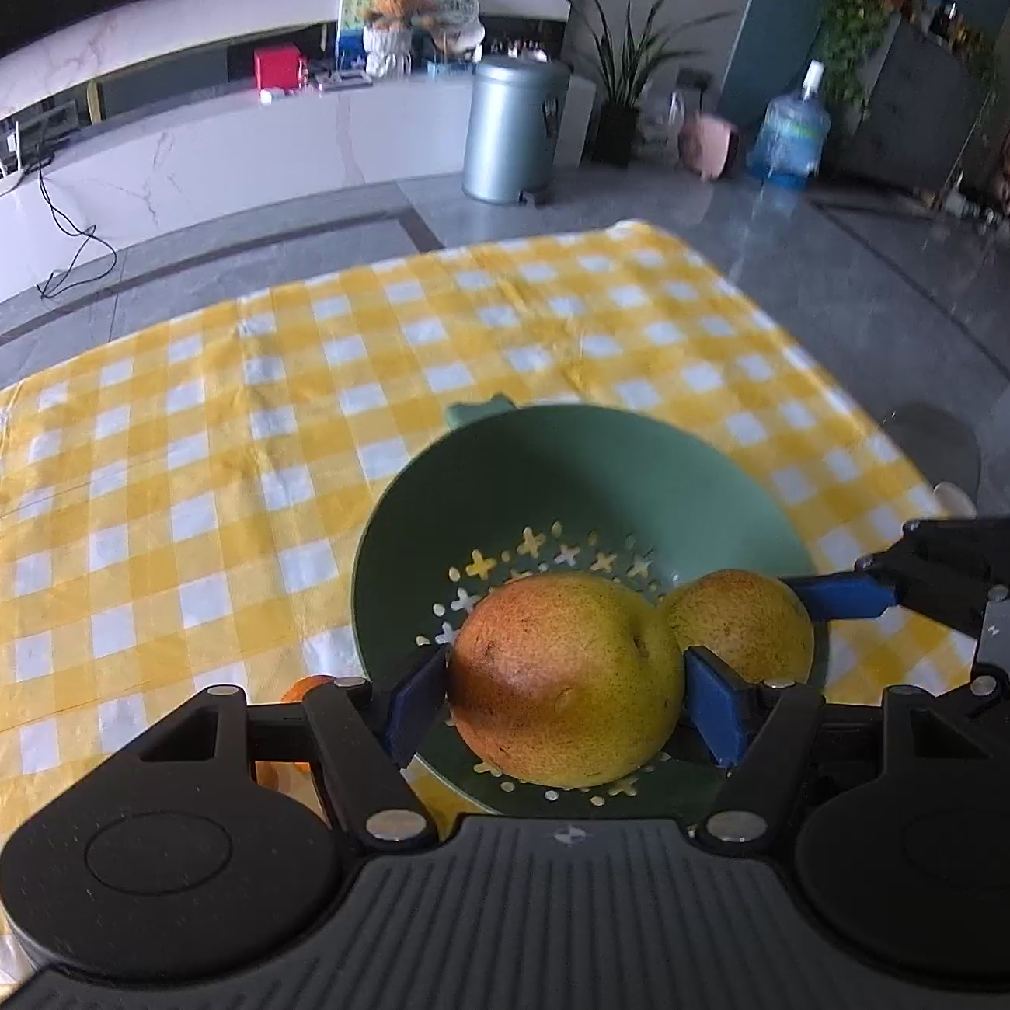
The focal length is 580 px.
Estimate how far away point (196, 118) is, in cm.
97.1
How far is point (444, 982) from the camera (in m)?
0.04
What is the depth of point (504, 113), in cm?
119.4
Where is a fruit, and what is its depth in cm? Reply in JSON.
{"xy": [563, 667], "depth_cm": 12.7}
